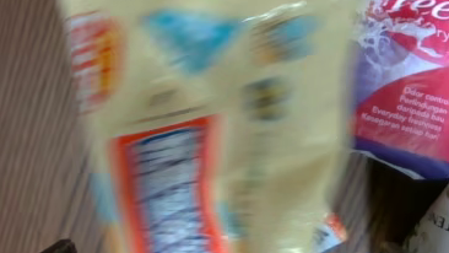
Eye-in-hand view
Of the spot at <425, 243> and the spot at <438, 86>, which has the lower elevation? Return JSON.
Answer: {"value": "spot at <425, 243>"}
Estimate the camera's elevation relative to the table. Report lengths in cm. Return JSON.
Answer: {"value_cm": 24.2}
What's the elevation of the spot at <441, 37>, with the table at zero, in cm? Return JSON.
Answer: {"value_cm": 5.3}
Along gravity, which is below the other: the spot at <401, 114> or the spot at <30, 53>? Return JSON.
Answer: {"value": "spot at <30, 53>"}
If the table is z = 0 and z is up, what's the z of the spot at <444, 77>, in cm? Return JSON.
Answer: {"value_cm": 5.3}
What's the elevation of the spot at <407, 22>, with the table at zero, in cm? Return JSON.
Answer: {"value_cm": 5.3}
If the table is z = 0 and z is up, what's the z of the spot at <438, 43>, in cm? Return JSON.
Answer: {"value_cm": 5.3}
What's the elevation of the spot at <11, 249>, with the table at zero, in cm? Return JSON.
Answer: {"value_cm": 0.0}
